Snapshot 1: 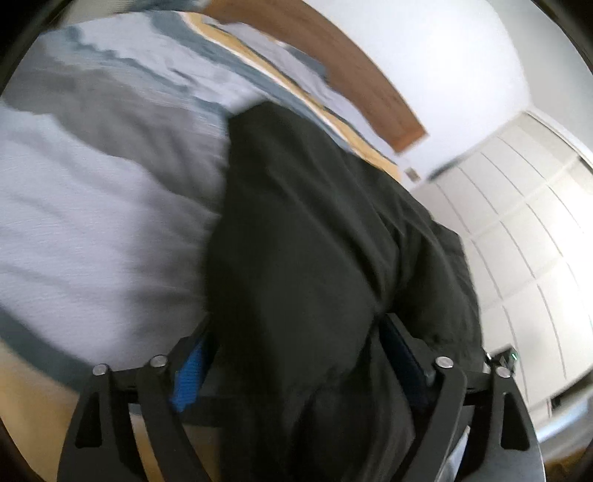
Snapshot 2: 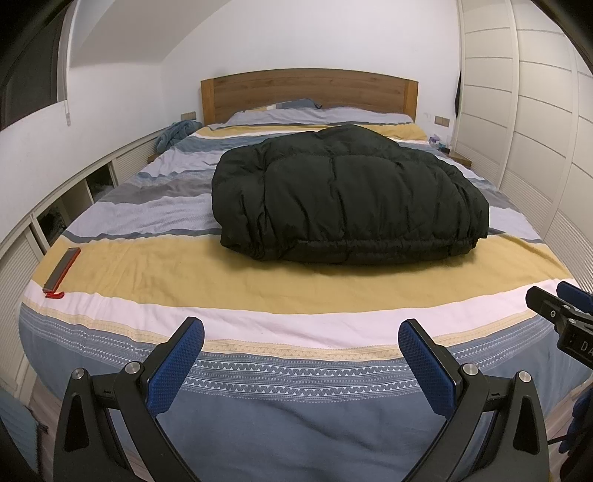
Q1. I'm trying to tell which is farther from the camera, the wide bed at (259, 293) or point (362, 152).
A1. point (362, 152)

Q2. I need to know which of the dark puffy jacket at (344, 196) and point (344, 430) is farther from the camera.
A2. dark puffy jacket at (344, 196)

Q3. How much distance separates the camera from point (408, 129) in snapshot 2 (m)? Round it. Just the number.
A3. 1.3

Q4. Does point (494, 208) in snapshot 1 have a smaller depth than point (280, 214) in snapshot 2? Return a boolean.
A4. False

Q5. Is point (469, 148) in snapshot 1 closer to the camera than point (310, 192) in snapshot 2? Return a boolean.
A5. False

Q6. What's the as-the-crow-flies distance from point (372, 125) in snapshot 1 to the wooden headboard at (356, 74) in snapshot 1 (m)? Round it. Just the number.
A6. 0.4

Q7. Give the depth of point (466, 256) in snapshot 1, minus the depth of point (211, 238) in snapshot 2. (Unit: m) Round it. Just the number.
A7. 0.9

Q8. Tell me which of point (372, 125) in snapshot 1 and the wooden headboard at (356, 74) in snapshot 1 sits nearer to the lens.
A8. wooden headboard at (356, 74) in snapshot 1

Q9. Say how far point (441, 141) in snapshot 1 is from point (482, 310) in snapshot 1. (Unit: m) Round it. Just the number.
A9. 1.4

